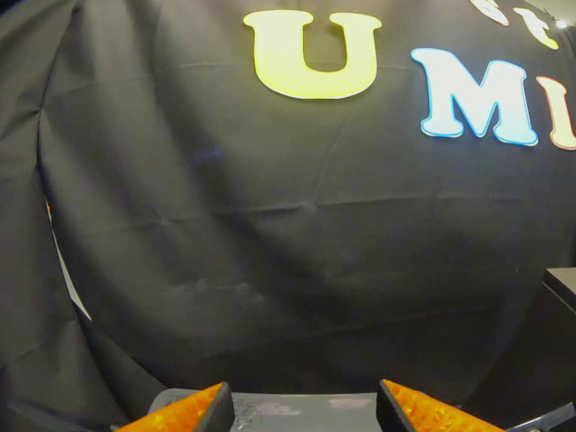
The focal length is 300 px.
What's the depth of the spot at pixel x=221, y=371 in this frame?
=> approximately 68.2 cm
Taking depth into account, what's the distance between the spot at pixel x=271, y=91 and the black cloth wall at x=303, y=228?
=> approximately 36.2 cm
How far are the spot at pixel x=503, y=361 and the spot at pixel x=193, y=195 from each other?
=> approximately 62.8 cm
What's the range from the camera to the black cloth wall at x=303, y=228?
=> approximately 66.3 cm
